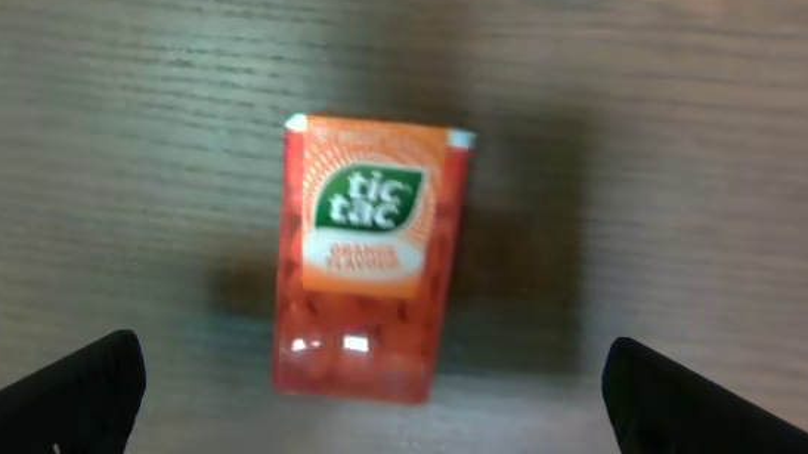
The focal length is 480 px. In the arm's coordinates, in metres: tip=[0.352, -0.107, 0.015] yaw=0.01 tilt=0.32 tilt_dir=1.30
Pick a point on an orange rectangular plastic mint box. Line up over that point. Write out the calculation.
Orange rectangular plastic mint box: pixel (375, 172)
Where the gripper would land: (363, 343)
Offset right in the image ~ 0.002 m
Offset up in the image ~ 0.039 m
Image right, in the arm's axes = (cos(yaw), sin(yaw)) = (cos(0.01), sin(0.01)) = (1.000, 0.010)
Image up, in the arm's axes = (-sin(yaw), cos(yaw)) = (-0.010, 1.000)
Move = offset right * image right + offset up * image up = 0.002 * (1.000, 0.010) + 0.039 * (-0.010, 1.000) = (0.002, 0.039) m
Goal = tip + move = (0.352, -0.107) + (0.002, 0.039) = (0.354, -0.068) m
Length of the move = sqrt(0.002**2 + 0.039**2) = 0.039 m
Lined up already (within 0.02 m)? 0.039 >= 0.02, so no
